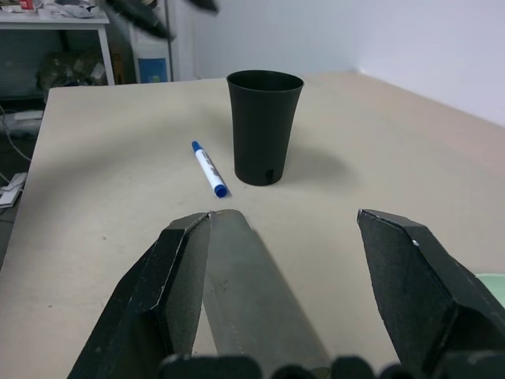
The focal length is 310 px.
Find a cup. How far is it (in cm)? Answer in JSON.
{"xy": [263, 128], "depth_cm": 30.7}
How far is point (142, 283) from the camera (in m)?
0.065
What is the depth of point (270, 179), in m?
0.345
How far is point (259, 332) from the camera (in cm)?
19.3
